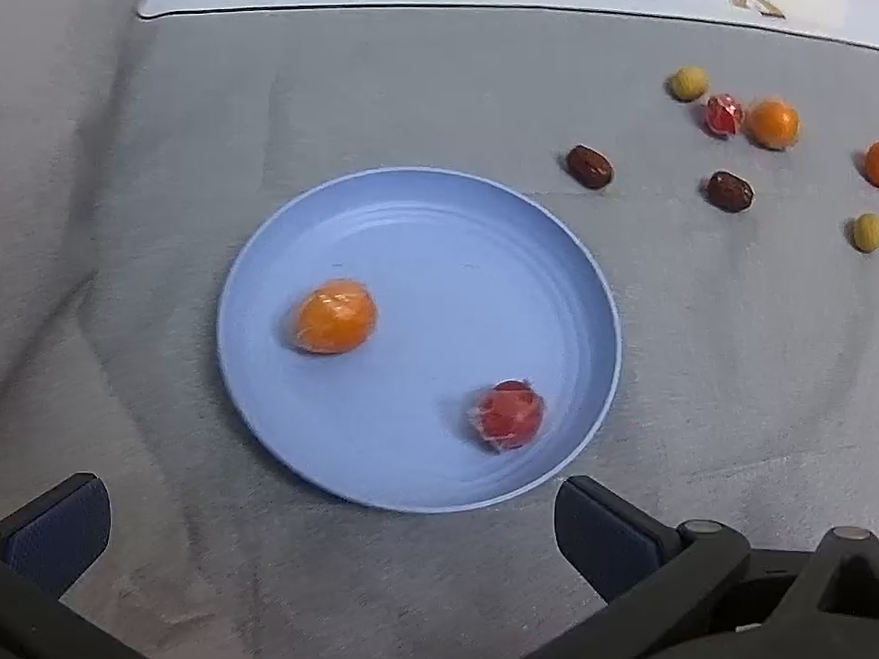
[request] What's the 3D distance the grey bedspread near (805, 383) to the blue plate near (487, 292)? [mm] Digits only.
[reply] 195
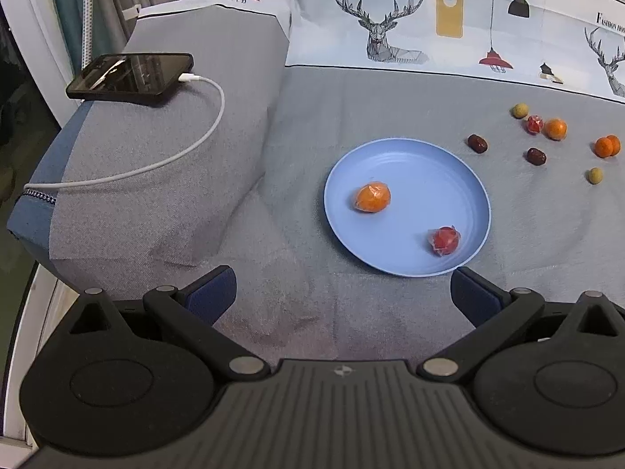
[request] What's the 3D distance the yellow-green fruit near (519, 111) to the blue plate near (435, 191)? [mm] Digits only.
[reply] 251
